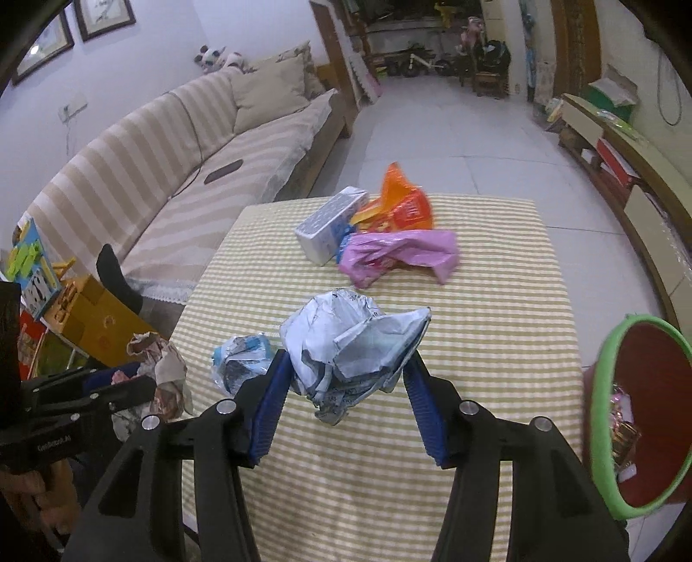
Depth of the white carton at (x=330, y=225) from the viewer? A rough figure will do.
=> 13 inches
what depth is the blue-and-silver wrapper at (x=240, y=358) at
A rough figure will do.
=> 10 inches
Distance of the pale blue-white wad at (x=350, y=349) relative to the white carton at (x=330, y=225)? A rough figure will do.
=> 10 inches
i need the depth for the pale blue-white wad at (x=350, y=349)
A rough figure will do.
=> 4 inches
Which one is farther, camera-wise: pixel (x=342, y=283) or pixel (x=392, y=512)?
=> pixel (x=342, y=283)
